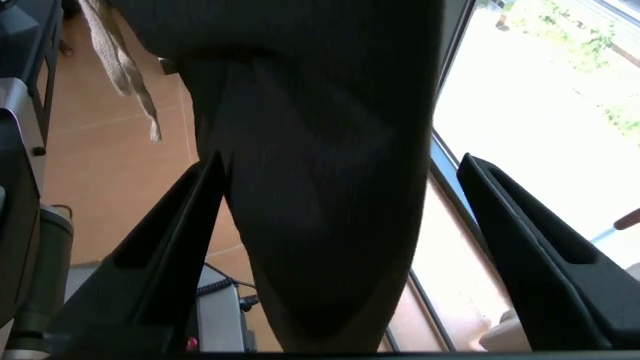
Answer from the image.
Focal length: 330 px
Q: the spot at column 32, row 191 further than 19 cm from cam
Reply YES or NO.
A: YES
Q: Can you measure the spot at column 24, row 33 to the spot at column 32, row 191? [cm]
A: Approximately 18.4 cm.
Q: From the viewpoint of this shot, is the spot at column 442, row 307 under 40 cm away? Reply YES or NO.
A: NO
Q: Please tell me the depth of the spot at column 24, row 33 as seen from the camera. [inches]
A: Maybe 14.1 in.
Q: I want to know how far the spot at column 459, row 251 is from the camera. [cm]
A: Maybe 118.7 cm.
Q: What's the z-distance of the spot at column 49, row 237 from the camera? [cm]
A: Its depth is about 37.3 cm.
